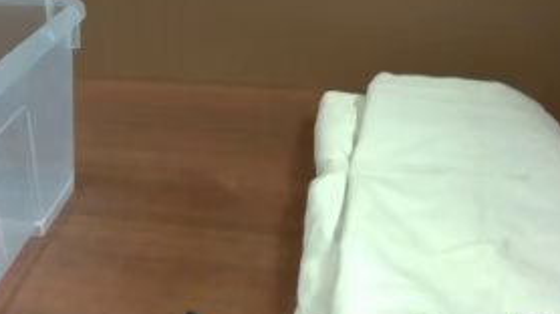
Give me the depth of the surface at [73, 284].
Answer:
37.9 centimeters
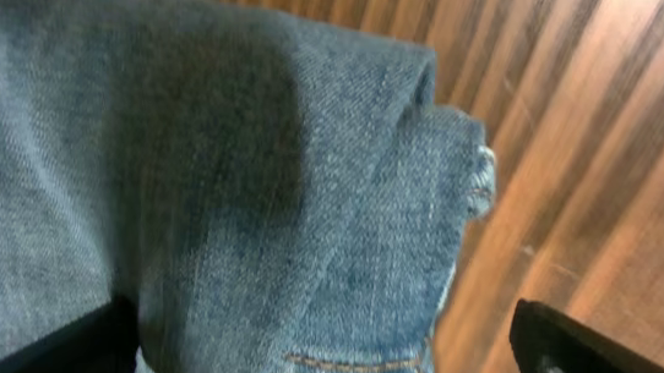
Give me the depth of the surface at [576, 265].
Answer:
11.0 centimeters
